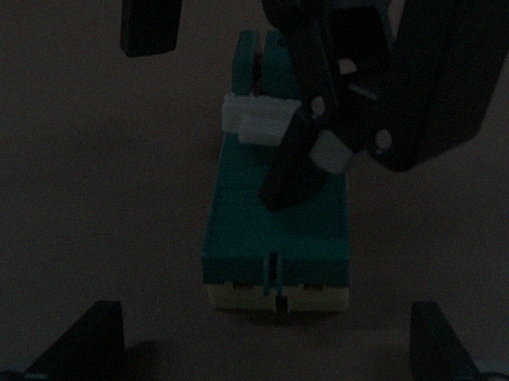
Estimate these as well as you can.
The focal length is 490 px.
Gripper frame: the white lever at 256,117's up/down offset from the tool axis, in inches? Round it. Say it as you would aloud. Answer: up three inches
